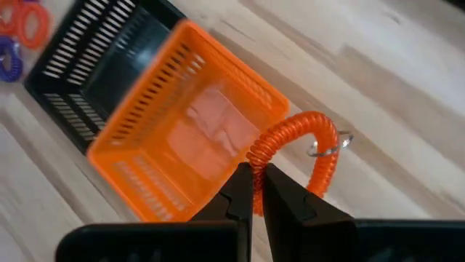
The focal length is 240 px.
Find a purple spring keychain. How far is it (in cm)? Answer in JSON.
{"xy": [10, 76], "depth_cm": 30.8}
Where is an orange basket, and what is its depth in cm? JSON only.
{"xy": [200, 105], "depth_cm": 24.0}
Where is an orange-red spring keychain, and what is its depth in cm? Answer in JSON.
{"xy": [310, 122], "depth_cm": 10.1}
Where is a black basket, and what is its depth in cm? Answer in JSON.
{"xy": [110, 36], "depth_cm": 26.1}
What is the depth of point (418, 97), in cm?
19.5
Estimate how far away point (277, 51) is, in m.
0.225
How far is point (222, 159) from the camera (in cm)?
23.3
